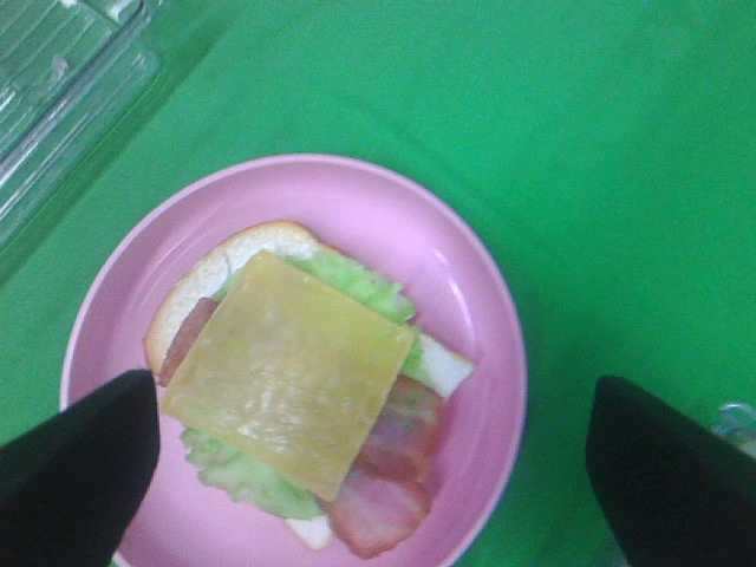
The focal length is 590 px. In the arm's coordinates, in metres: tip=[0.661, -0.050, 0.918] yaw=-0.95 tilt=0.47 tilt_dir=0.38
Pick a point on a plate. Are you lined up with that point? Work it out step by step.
Plate: pixel (360, 207)
Going straight down, the gripper lands at: (330, 360)
Error right in the image: about 0.017 m
Error up in the image: about 0.077 m
Image right, in the arm's axes = (cos(yaw), sin(yaw)) = (cos(-0.95), sin(-0.95)) = (0.582, -0.813)
Image up, in the arm's axes = (-sin(yaw), cos(yaw)) = (0.813, 0.582)
Move = error right * image right + error up * image up = 0.017 * (0.582, -0.813) + 0.077 * (0.813, 0.582) = (0.072, 0.031) m
Target = tip + move = (0.661, -0.050) + (0.072, 0.031) = (0.733, -0.019) m
Distance to move = sqrt(0.072^2 + 0.031^2) = 0.078 m
Lined up (within 0.02 m)? 0.078 >= 0.02, so no
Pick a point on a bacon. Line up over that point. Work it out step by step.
Bacon: pixel (376, 513)
Going straight down, the gripper lands at: (330, 360)
Error right in the image: about 0.020 m
Error up in the image: about -0.065 m
Image right, in the arm's axes = (cos(yaw), sin(yaw)) = (cos(-0.95), sin(-0.95)) = (0.582, -0.813)
Image up, in the arm's axes = (-sin(yaw), cos(yaw)) = (0.813, 0.582)
Move = error right * image right + error up * image up = 0.020 * (0.582, -0.813) + (-0.065) * (0.813, 0.582) = (-0.041, -0.054) m
Target = tip + move = (0.661, -0.050) + (-0.041, -0.054) = (0.620, -0.104) m
Distance to move = sqrt((-0.041)^2 + (-0.054)^2) = 0.068 m
Already lined up (within 0.02 m)? 0.068 >= 0.02, so no
